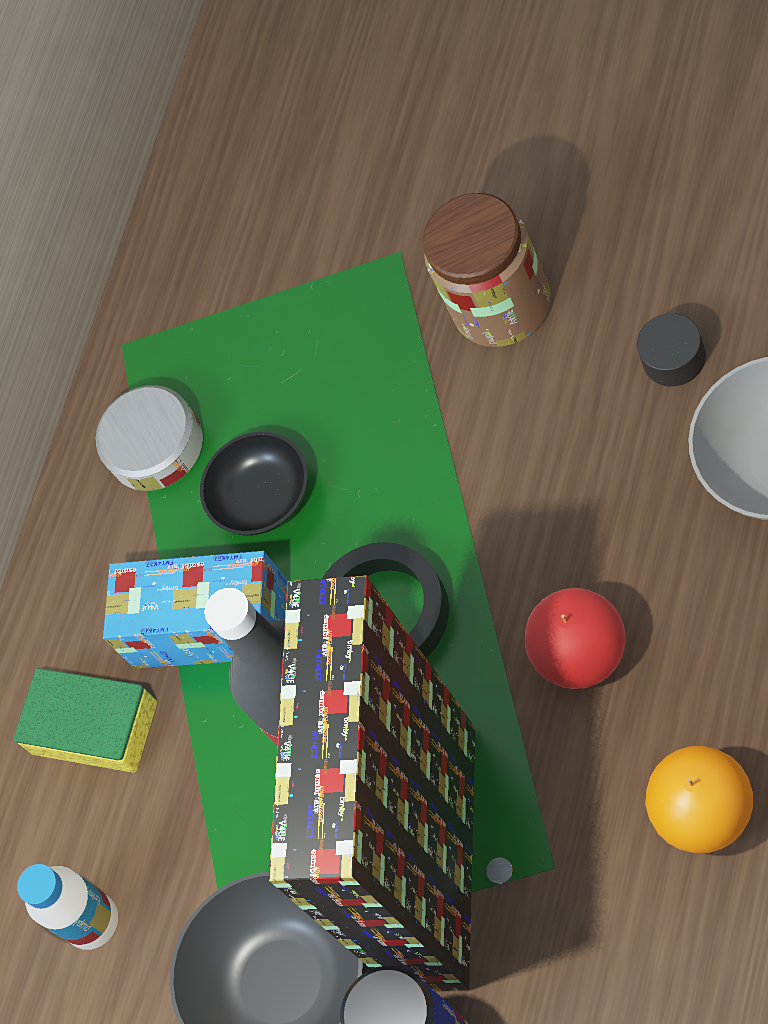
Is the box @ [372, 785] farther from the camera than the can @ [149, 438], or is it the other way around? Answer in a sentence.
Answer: Between the box @ [372, 785] and the can @ [149, 438], the object deeper in the scene is the can.
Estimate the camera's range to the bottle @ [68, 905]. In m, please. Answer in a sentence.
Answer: The bottle @ [68, 905] has a depth from the camera of 1.70 m.
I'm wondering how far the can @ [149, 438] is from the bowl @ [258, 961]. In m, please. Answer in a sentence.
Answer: The distance from the bowl @ [258, 961] to the can @ [149, 438] is 0.45 m.
